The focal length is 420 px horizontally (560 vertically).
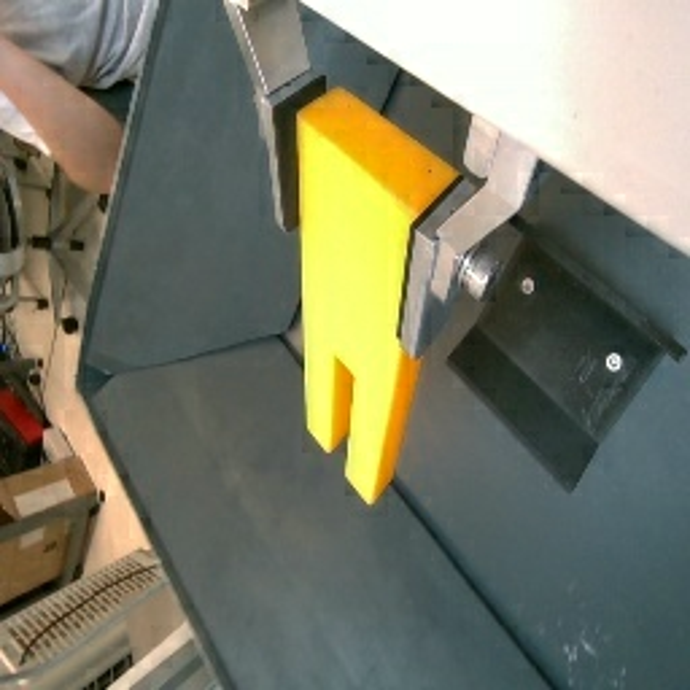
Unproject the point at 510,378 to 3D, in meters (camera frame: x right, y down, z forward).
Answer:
(0.144, 0.021, 0.349)

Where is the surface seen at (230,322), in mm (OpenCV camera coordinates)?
(-124, -20, 487)

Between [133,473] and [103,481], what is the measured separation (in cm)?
199.0

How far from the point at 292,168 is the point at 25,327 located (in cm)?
318.0

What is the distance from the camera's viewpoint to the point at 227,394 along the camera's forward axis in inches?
18.88

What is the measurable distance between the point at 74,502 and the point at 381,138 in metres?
2.48

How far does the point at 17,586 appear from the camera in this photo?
219.1 centimetres

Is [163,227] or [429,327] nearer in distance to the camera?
[429,327]

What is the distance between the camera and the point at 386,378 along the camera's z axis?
156 mm

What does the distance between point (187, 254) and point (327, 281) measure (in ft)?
1.12

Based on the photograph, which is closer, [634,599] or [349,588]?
[634,599]

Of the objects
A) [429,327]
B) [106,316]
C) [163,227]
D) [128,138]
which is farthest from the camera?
[106,316]

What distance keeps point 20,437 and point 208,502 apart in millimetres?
2640

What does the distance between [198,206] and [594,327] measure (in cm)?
37.4

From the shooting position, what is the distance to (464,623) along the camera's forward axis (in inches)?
14.77

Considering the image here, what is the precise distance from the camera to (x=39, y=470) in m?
2.16

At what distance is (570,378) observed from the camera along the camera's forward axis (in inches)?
13.13

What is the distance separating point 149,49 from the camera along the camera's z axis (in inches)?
15.16

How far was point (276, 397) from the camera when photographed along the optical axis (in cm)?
47.4

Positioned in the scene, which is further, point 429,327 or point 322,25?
point 322,25

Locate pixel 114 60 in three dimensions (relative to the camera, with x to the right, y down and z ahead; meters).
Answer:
(-0.415, -0.398, 0.776)

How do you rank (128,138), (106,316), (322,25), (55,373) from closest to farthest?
(322,25), (128,138), (106,316), (55,373)

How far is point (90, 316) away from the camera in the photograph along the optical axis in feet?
1.56
